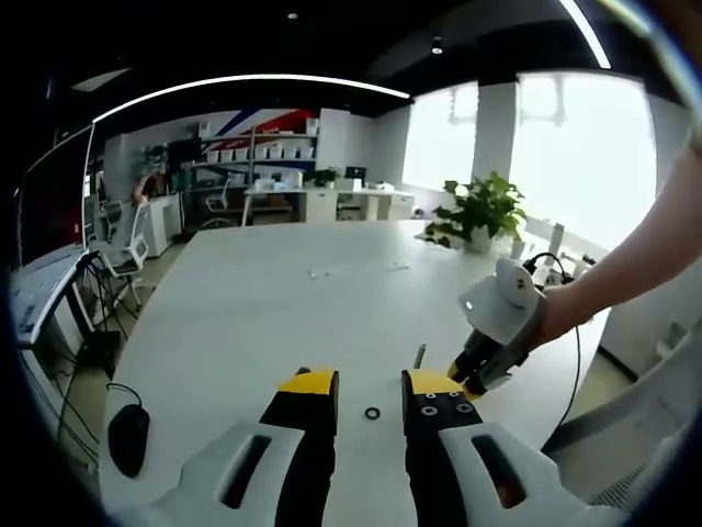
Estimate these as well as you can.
Depth to pixel (420, 266), please. Roughly is fine. Tell me briefly.
0.7 m, roughly.

Please identify which of pixel (533, 180) and pixel (453, 145) is nearest the camera. Tell me briefly.
Pixel (533, 180), by the look of it.

Can you tell how far pixel (377, 120) is from the camera? Roughly is fine. Tell me briefly.
Approximately 5.0 m.

How far is pixel (456, 227) from where the picture was taken? Roughly is fine. Tell me briefly.
That's 0.9 m.

How far is it from pixel (533, 180) over to pixel (453, 145)? Roughly is fine. Tell me briefly.
It's about 1.5 m.

Is pixel (504, 158) nearer to the point the photo was taken from than pixel (235, 264)? True or false?
false

Could you tell me how far apart pixel (456, 227) and pixel (235, 264) really are? Roughly is fine. Tell me briefly.
Estimated: 0.8 m.

